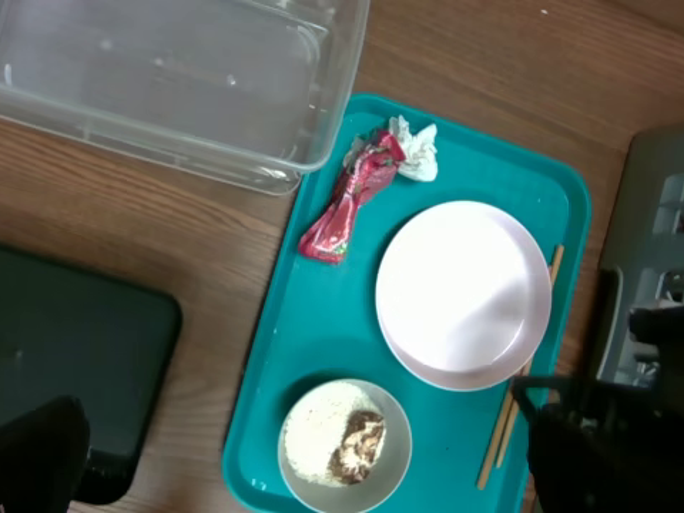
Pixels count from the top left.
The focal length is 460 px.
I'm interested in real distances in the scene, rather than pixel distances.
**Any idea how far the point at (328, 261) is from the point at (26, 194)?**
28.3 cm

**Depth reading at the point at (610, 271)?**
51.3 cm

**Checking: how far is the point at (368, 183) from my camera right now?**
43.2 cm

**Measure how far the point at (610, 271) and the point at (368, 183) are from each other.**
28.7 cm

